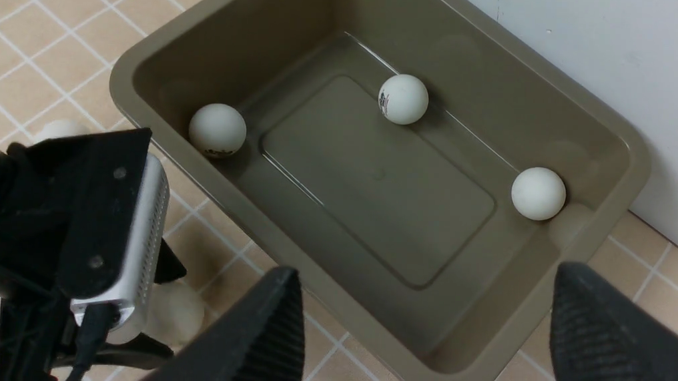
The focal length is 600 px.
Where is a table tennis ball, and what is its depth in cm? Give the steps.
Position in the image: (404, 96)
Edges: (378, 99), (428, 99)
Apparent span = 428 - 378 = 50 px
Real span ≈ 3.9 cm
Distance = focal length · real span / apparent span = 600 · 3.9 / 50 = 46.8 cm
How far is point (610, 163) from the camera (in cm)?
42.4
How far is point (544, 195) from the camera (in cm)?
44.5
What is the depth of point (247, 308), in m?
0.10
